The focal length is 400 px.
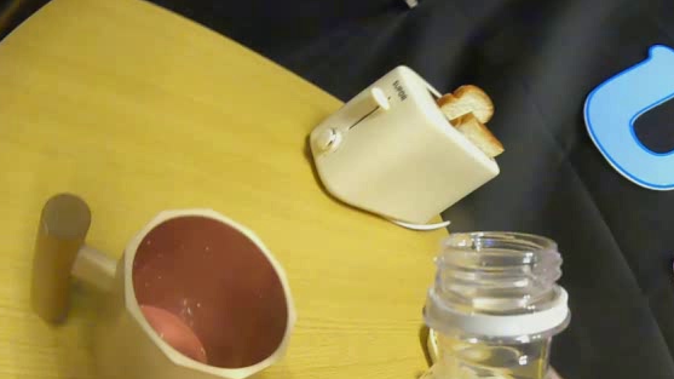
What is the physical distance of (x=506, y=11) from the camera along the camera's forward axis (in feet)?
2.81

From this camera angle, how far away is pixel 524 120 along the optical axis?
0.72 metres

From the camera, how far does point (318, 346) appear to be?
0.29 m

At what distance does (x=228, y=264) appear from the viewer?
0.619 feet

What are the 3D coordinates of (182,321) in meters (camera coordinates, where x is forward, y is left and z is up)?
(0.218, 0.100, -0.080)

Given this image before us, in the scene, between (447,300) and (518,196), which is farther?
(518,196)

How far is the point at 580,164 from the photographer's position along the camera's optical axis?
62.3cm

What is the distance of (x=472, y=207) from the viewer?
0.73 meters

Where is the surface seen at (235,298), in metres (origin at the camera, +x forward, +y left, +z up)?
(0.192, 0.055, -0.058)

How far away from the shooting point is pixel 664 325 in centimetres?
43.3

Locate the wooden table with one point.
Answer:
(109, 126)

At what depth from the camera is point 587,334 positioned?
51.5 cm

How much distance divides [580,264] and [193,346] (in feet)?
2.02

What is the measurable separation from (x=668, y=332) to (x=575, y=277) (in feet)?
0.66

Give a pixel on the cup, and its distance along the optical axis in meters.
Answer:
(200,308), 0.208 meters

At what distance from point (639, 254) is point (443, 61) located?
2.263ft

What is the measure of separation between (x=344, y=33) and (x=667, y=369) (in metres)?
1.20

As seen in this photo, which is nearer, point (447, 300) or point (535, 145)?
point (447, 300)

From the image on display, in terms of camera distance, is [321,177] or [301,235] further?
[321,177]
